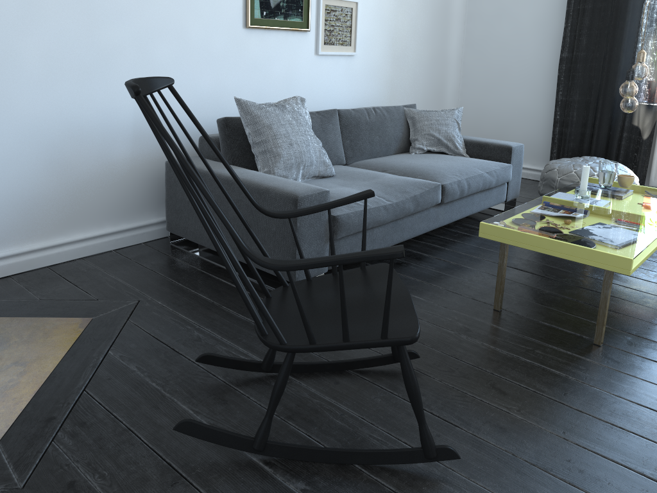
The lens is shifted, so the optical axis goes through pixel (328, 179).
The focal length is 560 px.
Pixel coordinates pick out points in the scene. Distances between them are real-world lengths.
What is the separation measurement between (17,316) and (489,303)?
201 centimetres

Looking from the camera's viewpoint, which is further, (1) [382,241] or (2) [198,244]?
(2) [198,244]

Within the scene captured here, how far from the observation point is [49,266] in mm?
2817

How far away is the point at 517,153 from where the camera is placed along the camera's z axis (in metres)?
4.06

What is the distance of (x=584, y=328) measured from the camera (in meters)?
2.35

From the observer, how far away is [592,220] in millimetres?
8849

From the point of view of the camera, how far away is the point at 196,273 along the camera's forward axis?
2793 mm

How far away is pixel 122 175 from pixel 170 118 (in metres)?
0.42

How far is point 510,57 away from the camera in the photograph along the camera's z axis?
5.21 metres

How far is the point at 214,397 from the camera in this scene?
181cm

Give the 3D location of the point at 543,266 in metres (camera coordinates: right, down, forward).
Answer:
(1.16, 0.47, 3.05)

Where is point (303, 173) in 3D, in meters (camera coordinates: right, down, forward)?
(-0.13, -0.03, 3.07)

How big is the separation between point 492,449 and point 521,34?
427cm

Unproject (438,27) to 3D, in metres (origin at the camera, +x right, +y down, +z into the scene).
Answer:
(1.00, -1.37, 5.12)

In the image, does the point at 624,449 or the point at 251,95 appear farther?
the point at 251,95

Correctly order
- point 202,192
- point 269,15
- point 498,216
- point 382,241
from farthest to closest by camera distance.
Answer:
point 498,216, point 269,15, point 382,241, point 202,192

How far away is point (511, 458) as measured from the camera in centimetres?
158

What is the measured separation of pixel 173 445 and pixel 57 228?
1632 mm

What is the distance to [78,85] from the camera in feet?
9.15

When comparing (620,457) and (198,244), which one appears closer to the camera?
(620,457)

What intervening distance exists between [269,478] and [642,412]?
1.21 meters

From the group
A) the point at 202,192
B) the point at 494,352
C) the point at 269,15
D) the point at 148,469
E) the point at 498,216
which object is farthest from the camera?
the point at 498,216

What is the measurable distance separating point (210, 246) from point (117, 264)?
18.8 inches
